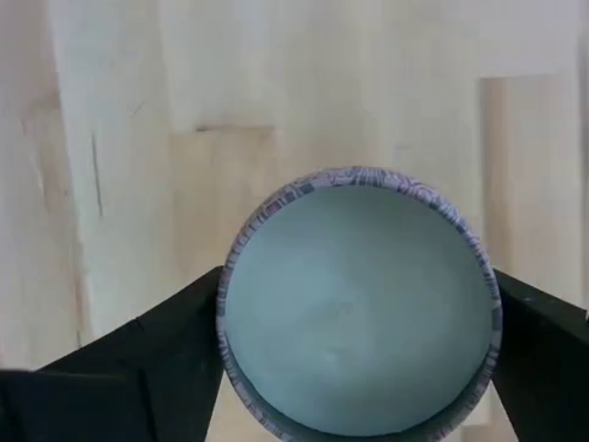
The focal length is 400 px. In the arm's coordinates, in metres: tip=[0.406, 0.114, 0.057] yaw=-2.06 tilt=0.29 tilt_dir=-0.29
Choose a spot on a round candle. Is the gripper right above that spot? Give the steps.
Round candle: at (357, 301)
Going straight down, the gripper lands at: (360, 289)
Gap right in the picture ≈ -0.001 m
Gap up in the picture ≈ 0.003 m
Picture right, in the arm's axes = (cos(yaw), sin(yaw)) = (cos(-2.06), sin(-2.06)) = (-0.470, -0.883)
Picture up, in the arm's axes = (-sin(yaw), cos(yaw)) = (0.883, -0.470)
Move = gap right × picture right + gap up × picture up = -0.001 × (-0.470, -0.883) + 0.003 × (0.883, -0.470) = (0.003, -0.001) m
New position = tip + move = (0.406, 0.114) + (0.003, -0.001) = (0.409, 0.113) m
Length of the move = √(0.003² + (-0.001)²) = 0.003 m
Lined up (within 0.02 m)? 0.003 < 0.02, so yes
